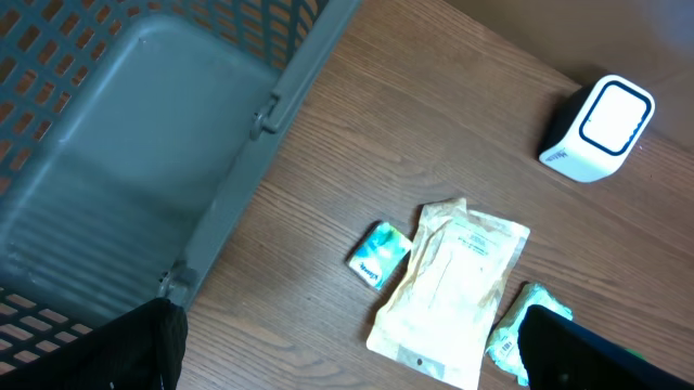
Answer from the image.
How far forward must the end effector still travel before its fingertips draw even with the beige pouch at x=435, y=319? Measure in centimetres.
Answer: Approx. 25.4 cm.
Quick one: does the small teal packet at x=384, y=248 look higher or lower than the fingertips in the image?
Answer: In the image, the small teal packet at x=384, y=248 appears higher than the fingertips.
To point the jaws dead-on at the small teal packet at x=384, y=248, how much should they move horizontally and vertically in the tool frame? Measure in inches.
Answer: Go 1.8 in to the right and 7.1 in down.
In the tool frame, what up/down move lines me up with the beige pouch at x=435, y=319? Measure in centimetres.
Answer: In gripper coordinates, the vertical correction needed to align with the beige pouch at x=435, y=319 is 25.7 cm down.
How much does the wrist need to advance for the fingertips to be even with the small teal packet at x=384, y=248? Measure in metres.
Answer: The small teal packet at x=384, y=248: 0.295 m.
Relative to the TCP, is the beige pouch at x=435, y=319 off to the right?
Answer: yes
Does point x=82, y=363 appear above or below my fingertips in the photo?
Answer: In the photo, point x=82, y=363 is below the fingertips.
